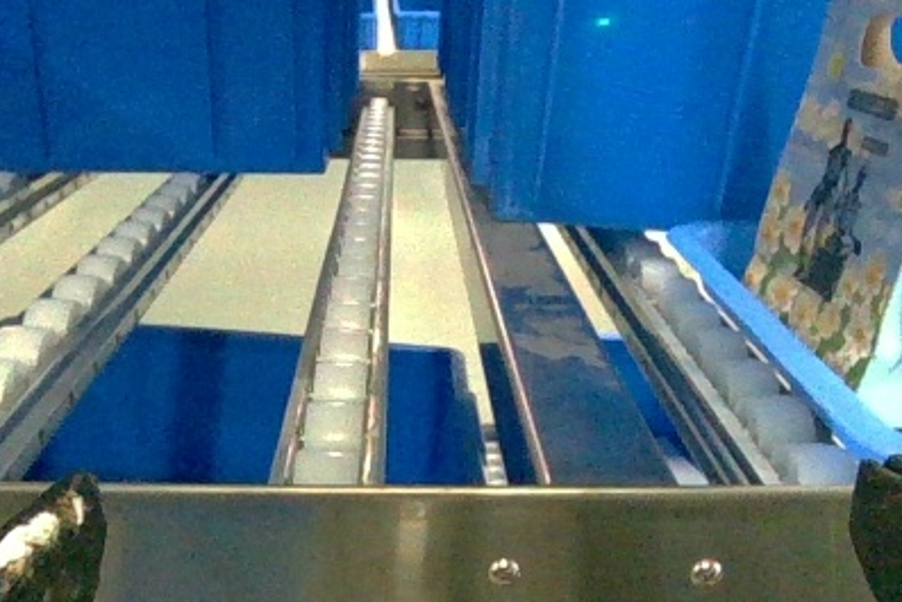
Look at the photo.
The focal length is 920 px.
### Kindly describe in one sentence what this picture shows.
The picture shows a rack of metal roller tracks holding blue plastic containers, with a floral-patterned item at the right and a metal crossbar in the foreground.

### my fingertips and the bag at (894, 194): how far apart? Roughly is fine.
0.28 m.

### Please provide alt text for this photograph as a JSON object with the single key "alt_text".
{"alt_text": "Blue plastic bins resting on metal rails with white rollers, viewed from behind a metal bar."}

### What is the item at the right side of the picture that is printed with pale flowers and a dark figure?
It appears to be a decorated bag with a handle hole cut near its top.

